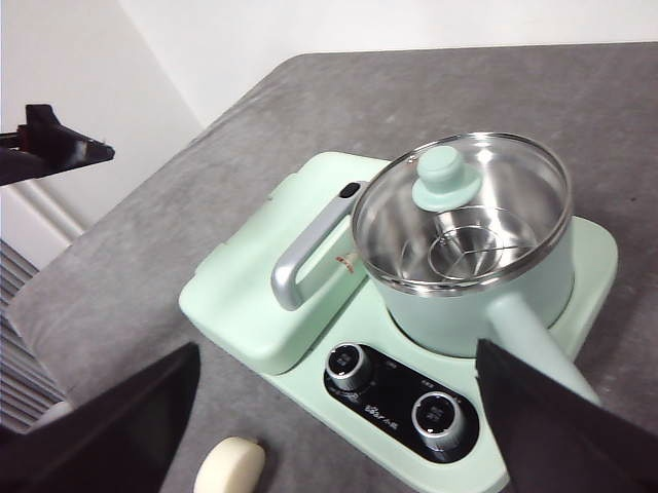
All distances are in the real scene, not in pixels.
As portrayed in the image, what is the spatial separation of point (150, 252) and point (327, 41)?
57.6cm

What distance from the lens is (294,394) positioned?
1.274 feet

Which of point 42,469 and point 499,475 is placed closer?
point 42,469

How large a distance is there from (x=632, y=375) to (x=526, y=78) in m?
0.454

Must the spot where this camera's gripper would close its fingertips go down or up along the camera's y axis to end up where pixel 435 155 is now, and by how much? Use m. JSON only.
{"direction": "up", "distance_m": 0.090}

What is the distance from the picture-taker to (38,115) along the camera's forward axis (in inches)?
15.55

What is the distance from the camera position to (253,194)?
726mm

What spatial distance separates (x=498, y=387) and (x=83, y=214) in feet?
5.132

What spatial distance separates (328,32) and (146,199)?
1.631 feet

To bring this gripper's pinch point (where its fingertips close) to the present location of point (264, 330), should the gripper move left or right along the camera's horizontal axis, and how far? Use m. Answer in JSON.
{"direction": "left", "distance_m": 0.064}

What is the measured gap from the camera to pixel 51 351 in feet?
2.113

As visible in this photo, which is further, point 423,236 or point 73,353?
point 73,353

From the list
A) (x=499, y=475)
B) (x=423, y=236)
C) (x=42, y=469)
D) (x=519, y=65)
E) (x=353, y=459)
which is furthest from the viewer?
(x=519, y=65)

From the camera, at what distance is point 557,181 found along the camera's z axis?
317 millimetres

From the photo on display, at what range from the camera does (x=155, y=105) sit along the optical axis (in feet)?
4.909

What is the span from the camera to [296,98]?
0.903m

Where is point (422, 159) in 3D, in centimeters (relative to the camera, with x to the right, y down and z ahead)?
(5.8, -5.9, 31.7)

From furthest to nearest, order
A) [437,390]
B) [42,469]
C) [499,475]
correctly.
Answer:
[437,390], [499,475], [42,469]

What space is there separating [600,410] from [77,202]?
157.4 cm

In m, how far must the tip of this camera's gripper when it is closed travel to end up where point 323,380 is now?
0.272

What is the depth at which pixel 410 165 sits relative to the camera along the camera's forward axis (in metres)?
0.372

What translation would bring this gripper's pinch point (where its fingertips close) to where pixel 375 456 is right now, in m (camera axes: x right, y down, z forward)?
(0.026, 0.120, 0.207)

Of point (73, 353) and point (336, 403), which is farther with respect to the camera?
point (73, 353)

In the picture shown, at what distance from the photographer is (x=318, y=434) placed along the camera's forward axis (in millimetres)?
413

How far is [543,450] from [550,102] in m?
0.605

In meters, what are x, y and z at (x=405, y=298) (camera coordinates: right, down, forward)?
(0.047, 0.037, 0.319)

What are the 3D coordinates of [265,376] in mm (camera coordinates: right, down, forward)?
(-64, 117, 414)
